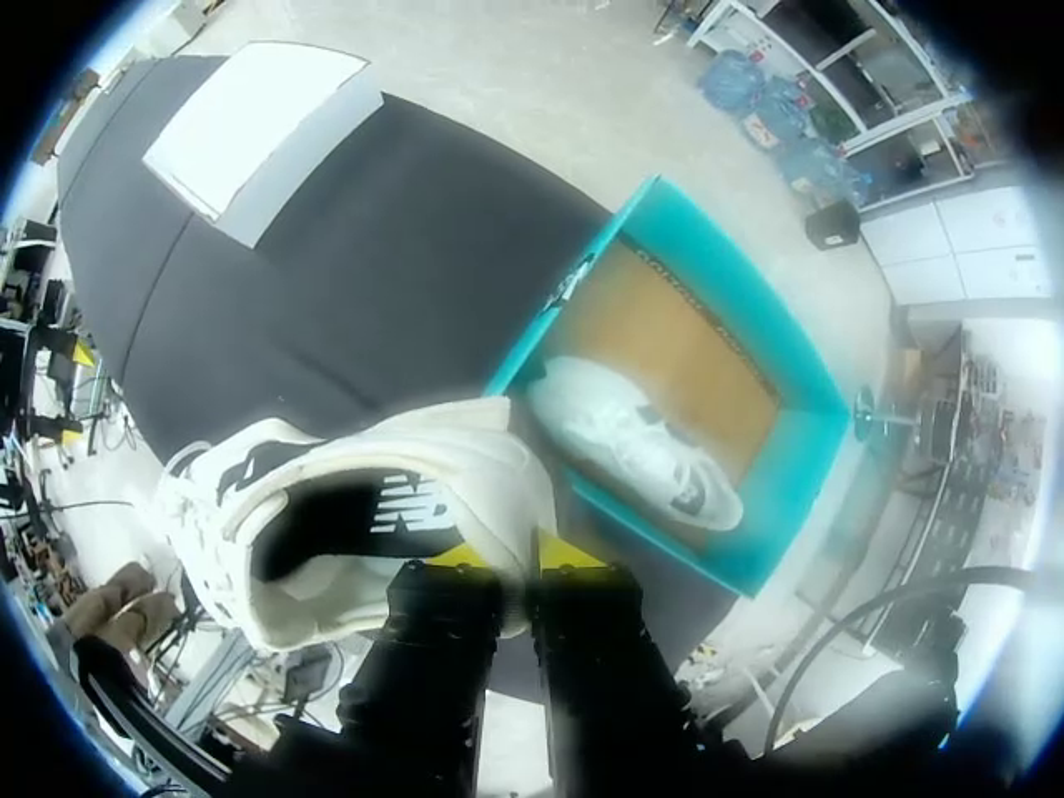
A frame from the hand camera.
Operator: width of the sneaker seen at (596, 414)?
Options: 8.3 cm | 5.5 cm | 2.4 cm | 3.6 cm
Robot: 8.3 cm
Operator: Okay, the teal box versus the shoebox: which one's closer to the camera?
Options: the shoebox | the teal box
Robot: the teal box
